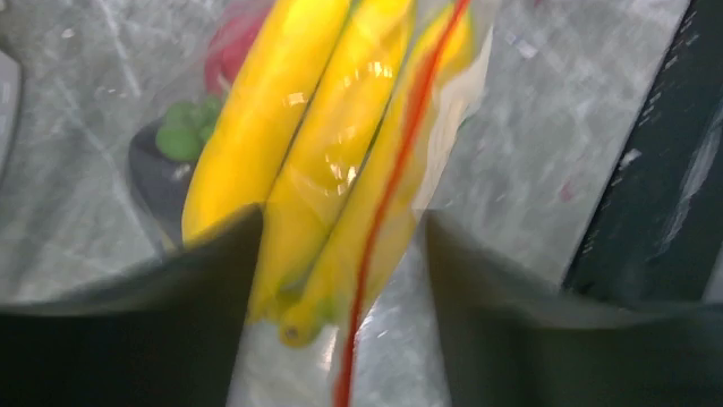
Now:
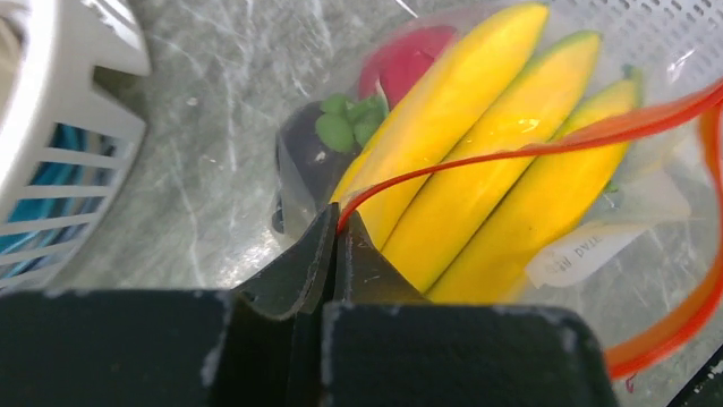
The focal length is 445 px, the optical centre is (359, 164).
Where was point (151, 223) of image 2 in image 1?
[60, 174]
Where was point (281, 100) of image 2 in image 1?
[169, 11]
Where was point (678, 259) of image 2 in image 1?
[574, 77]
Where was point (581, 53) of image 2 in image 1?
moved
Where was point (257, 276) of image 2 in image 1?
on the gripper
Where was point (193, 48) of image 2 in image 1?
out of view
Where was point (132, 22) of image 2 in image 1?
out of view
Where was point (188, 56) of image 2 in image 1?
out of view
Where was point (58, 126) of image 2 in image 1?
out of view
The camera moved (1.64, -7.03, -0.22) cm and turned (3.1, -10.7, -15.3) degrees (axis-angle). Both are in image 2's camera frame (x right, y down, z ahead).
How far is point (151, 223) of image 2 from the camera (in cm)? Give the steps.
In image 1: (60, 174)
Lens distortion: small
Corrected for the turn = (60, 174) rotated by (-3.1, 10.7, 15.3) degrees = (172, 135)
Parallax in y = 135 - 223 = -88 px
Pixels from centre = 135 - 164 = -29 px
Depth = (focal length * move down - pixels from centre * move ahead) / parallax = (445 * (-7.03) - (-29) * (-0.22)) / (-88) = (-3128.35 - 6.38) / (-88) = -3134.73 / (-88) = 35.6 cm
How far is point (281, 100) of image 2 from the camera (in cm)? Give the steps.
In image 1: (169, 11)
Lens distortion: small
Corrected for the turn = (169, 11) rotated by (-3.1, 10.7, 15.3) degrees = (302, 13)
Parallax in y = 13 - 100 = -87 px
Pixels from centre = 13 - 164 = -151 px
Depth = (focal length * move down - pixels from centre * move ahead) / parallax = (445 * (-7.03) - (-151) * (-0.22)) / (-87) = (-3128.35 - 33.22) / (-87) = -3161.57 / (-87) = 36.3 cm
